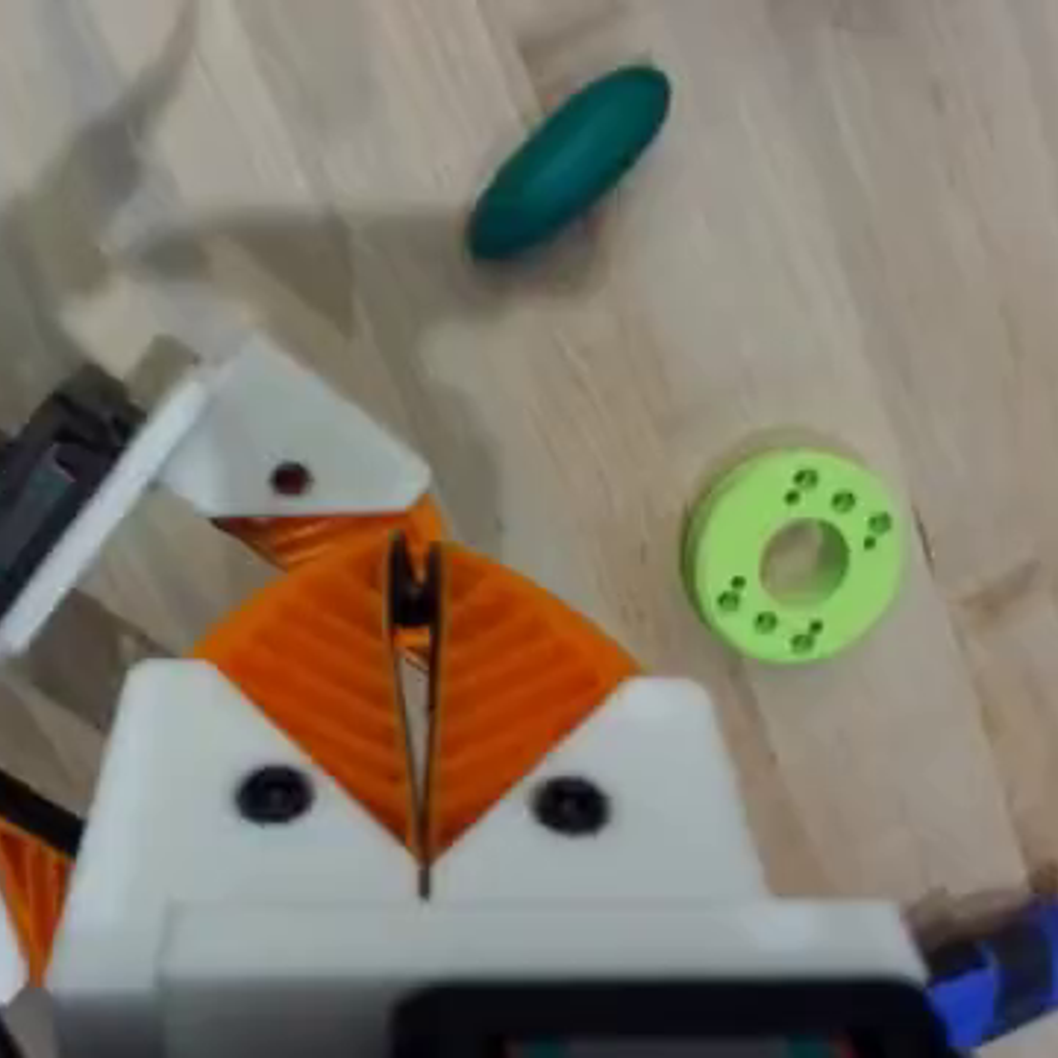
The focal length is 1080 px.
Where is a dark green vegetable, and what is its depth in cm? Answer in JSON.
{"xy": [565, 160], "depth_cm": 38.0}
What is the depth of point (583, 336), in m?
0.424
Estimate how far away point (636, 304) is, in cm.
42.3
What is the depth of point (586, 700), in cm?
15.8
